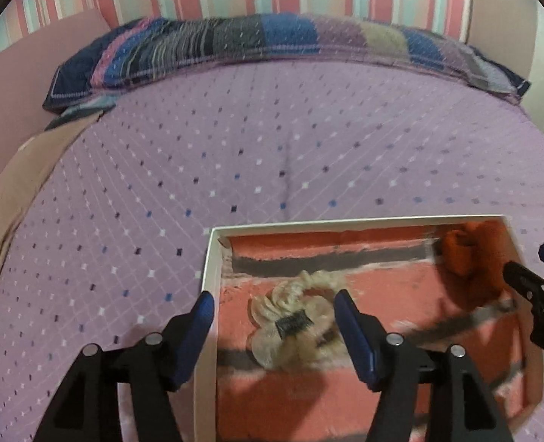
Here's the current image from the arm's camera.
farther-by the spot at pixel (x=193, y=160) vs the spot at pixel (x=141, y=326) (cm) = 13.4
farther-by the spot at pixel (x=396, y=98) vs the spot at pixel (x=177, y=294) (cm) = 21.1
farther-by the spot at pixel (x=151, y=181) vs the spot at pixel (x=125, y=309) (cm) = 10.6
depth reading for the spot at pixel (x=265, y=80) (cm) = 47.6
